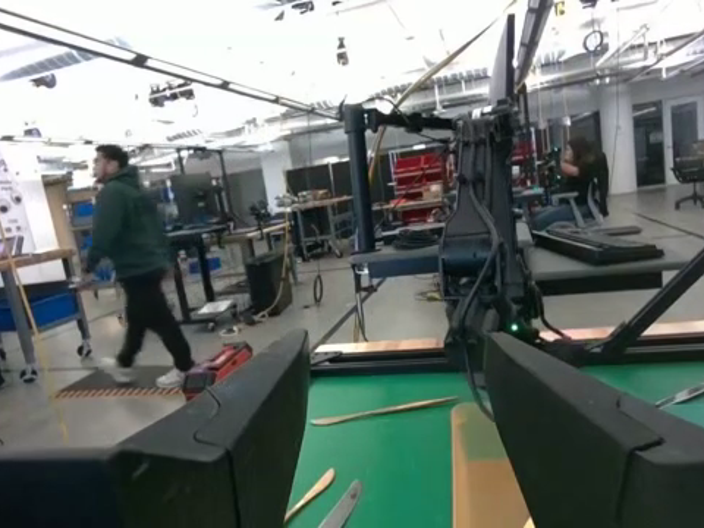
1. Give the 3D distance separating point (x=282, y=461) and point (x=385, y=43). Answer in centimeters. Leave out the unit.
518.1
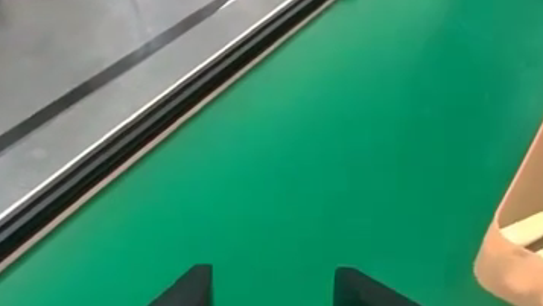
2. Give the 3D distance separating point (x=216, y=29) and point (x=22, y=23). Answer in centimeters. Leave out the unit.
86.5
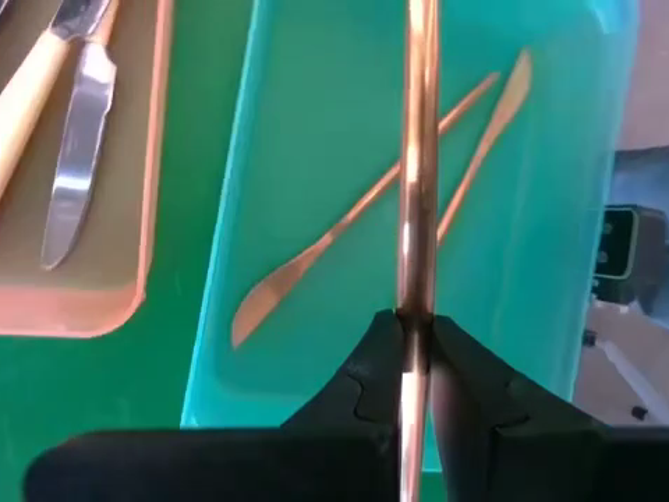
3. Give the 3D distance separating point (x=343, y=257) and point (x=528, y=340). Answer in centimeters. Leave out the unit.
12.5
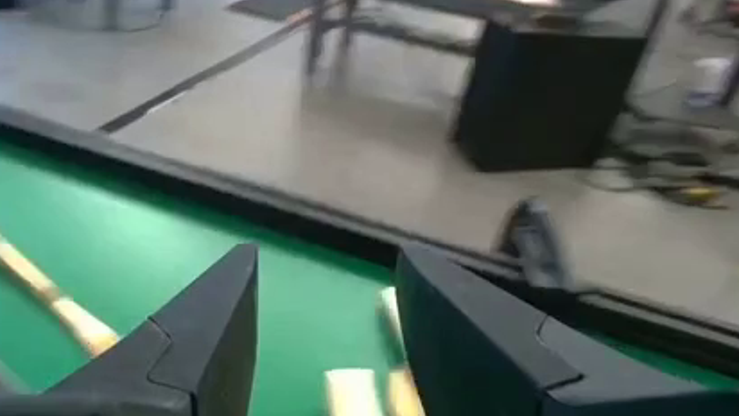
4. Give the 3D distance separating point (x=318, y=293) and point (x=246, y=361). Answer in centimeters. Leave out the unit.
22.1
